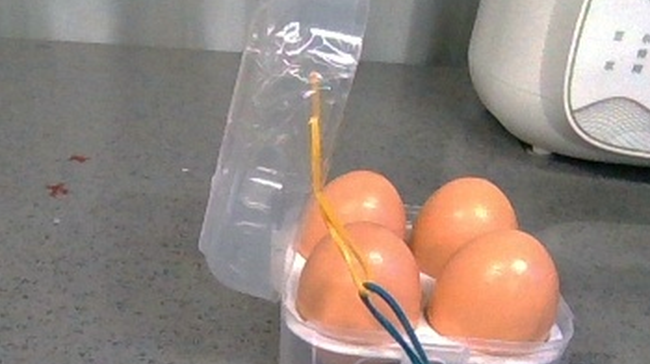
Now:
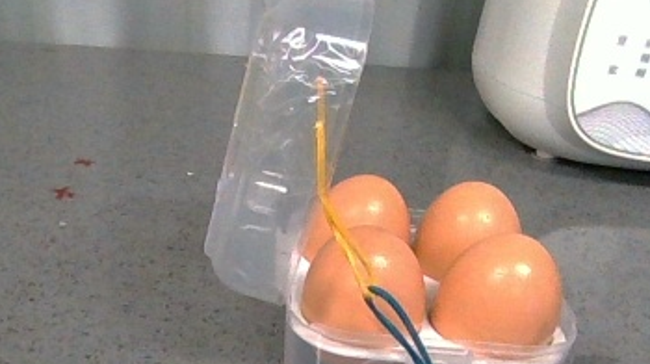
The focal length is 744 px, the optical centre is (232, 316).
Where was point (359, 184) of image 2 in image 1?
[354, 180]
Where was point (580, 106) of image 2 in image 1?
[576, 102]
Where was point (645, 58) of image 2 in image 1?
[642, 53]
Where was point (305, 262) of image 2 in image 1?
[300, 259]
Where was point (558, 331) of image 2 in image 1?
[554, 328]
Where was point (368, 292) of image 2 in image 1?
[364, 289]
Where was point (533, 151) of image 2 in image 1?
[530, 147]
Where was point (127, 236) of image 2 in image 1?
[121, 233]
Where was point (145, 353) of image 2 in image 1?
[140, 351]
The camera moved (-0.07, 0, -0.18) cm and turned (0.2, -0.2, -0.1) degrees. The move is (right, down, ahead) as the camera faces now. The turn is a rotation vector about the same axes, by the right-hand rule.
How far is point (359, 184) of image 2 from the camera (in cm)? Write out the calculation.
Same point in image 1: (354, 180)
Lens distortion: small
Without the rotation = (354, 180) rotated by (-0.2, 0.2, 0.1) degrees = (357, 183)
Parallax in x = 357 − 359 = -2 px, too small to triangulate
Depth ≈ 27.8 cm
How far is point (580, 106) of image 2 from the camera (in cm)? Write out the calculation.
Same point in image 1: (576, 102)
Lens distortion: small
Without the rotation = (576, 102) rotated by (-0.2, 0.2, 0.1) degrees = (579, 105)
Parallax in x = 579 − 580 = -1 px, too small to triangulate
Depth ≈ 42.8 cm
